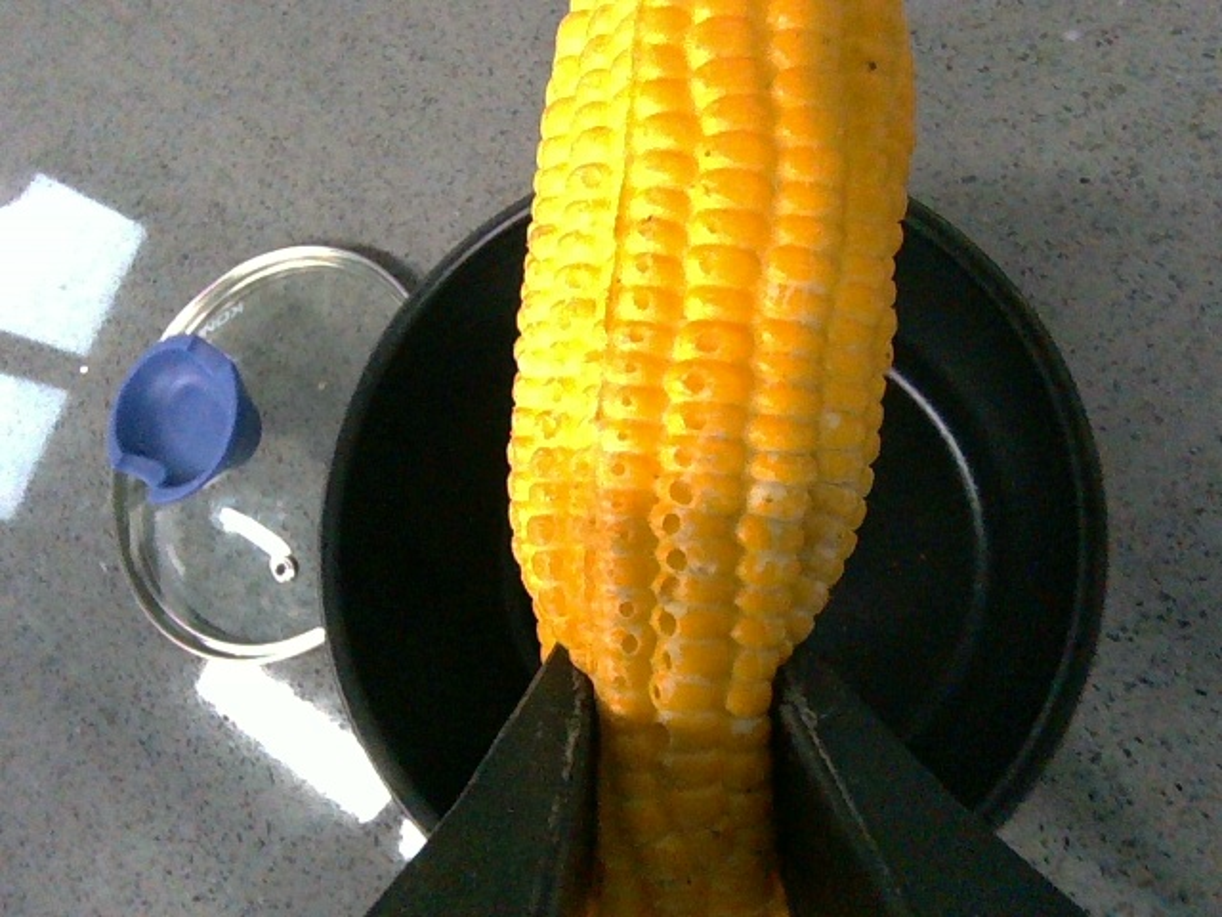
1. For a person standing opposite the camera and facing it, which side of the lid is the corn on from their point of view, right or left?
left
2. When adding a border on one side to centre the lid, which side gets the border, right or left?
left
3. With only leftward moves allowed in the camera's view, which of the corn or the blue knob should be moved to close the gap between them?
the corn
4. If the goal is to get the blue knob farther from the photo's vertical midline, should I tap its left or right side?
right
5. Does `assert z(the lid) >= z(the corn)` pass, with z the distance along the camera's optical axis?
yes
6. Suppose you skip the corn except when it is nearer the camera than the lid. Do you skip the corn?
no
